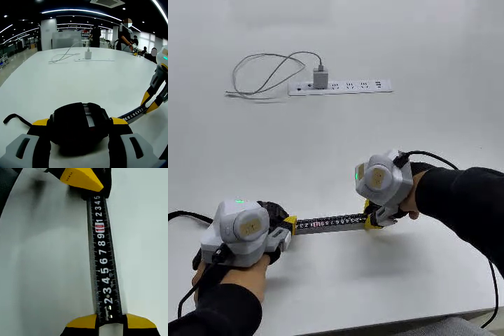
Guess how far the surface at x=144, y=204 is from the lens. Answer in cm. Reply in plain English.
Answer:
The depth is 15.8 centimeters.
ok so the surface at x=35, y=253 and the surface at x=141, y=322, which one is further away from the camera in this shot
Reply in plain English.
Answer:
The surface at x=35, y=253, I'd say.
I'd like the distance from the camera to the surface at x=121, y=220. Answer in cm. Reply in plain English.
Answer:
I'd estimate 15.7 centimeters.
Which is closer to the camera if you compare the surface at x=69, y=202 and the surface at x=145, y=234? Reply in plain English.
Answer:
The closer one is the surface at x=145, y=234.
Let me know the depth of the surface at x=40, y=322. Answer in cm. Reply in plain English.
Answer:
13.6 centimeters or so.
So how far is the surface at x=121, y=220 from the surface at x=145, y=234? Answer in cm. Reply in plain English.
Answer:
roughly 3.5 centimeters
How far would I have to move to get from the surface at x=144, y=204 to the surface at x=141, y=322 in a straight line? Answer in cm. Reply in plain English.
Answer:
~14.6 centimeters
